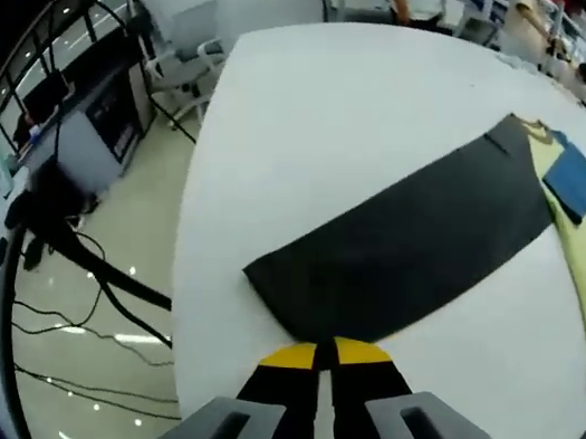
Using depth, how far is pixel (x=411, y=216) from pixel (x=265, y=234)? Measure in cm. Leave out the unit.

11.3

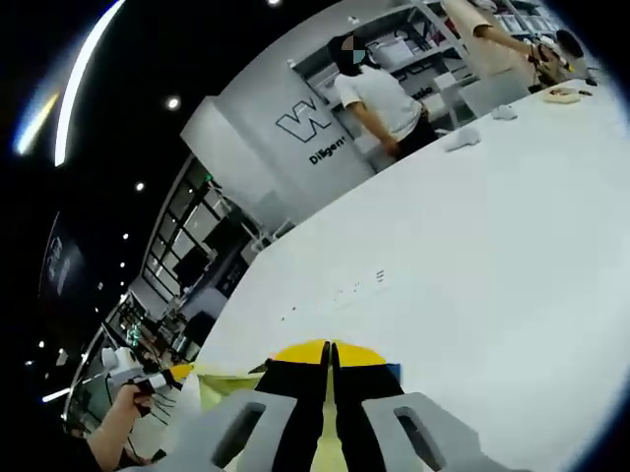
Using depth, how far is pixel (x=212, y=219) from pixel (x=435, y=301)? Measure in cm. Leave out the unit.

398.3

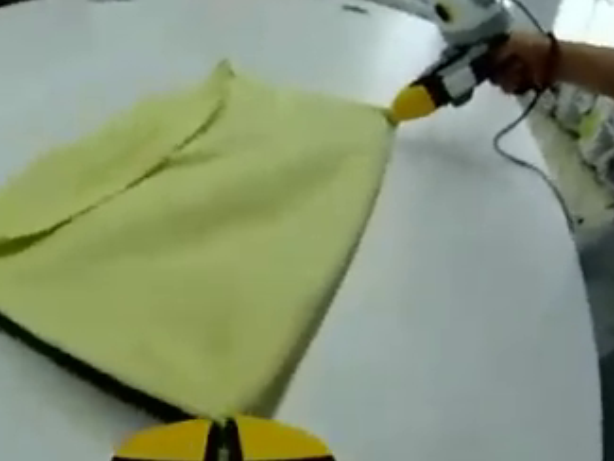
Using depth, how far is pixel (x=197, y=104) from pixel (x=348, y=386)? Measure in cm. Leave out the unit.

26.2

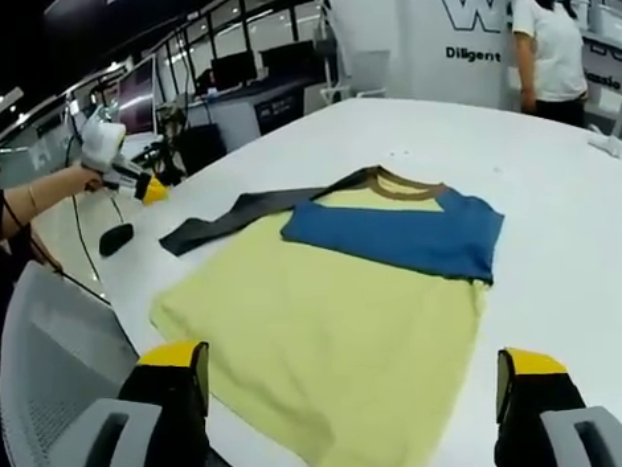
Using depth, how far is pixel (x=523, y=132) from pixel (x=551, y=278)? Measure in cm. Leave out the unit.

59.2

